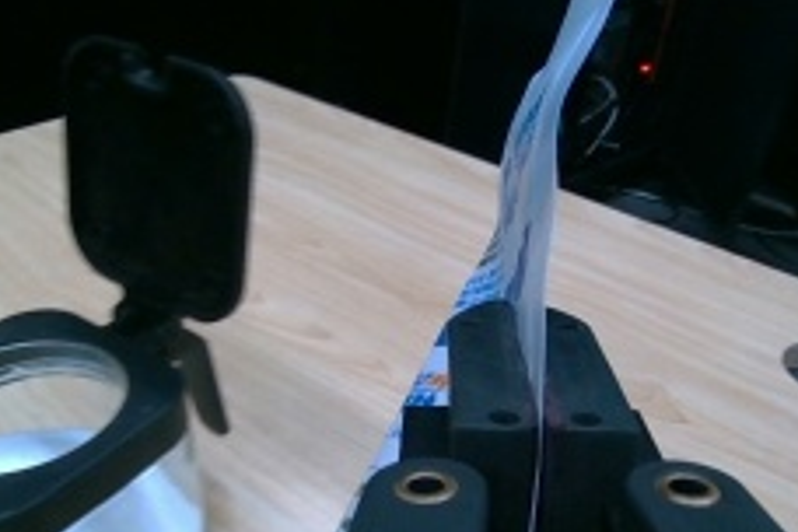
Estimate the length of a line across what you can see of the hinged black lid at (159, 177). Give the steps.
Actual size ≈ 7.4 cm
Endpoints: (159, 61), (159, 309)
Apparent size = 309 - 61 = 248 px
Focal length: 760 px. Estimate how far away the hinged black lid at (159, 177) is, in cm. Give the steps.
Depth = focal length × actual size / apparent size = 760 × 7.4 / 248 = 22.7 cm
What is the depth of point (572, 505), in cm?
7.9
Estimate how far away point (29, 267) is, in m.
0.408
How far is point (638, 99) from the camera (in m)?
1.901
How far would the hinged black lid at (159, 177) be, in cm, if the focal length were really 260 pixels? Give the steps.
Depth = focal length × actual size / apparent size = 260 × 7.4 / 248 = 7.8 cm
